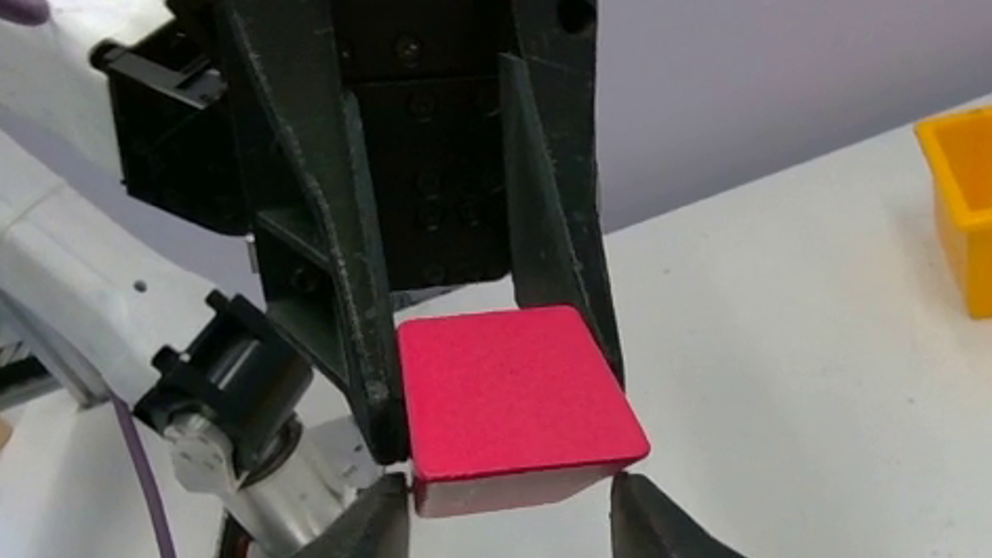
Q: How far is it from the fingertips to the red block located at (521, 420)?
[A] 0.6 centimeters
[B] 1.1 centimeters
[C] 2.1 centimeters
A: C
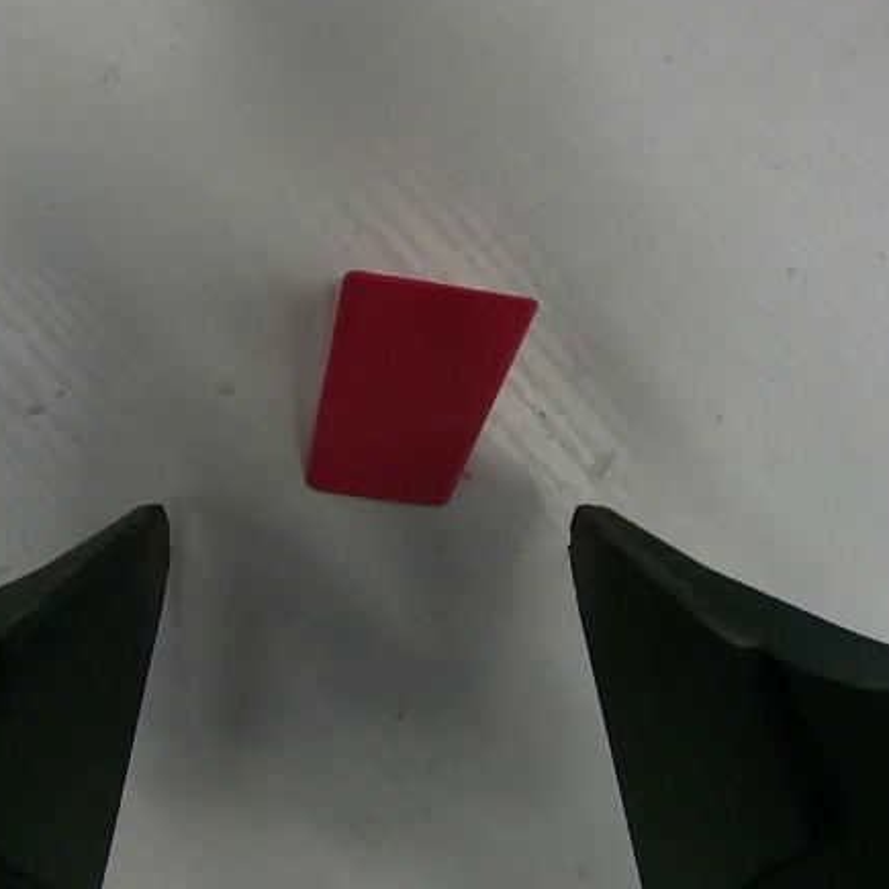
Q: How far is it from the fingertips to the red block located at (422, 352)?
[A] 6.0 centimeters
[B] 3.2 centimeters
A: B
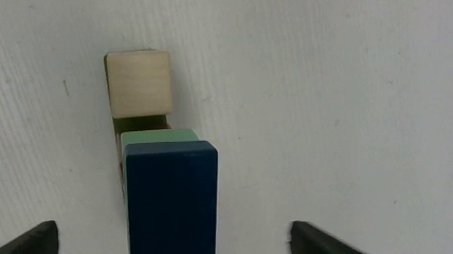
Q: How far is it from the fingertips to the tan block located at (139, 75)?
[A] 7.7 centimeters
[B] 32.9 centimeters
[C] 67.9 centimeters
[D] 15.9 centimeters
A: A
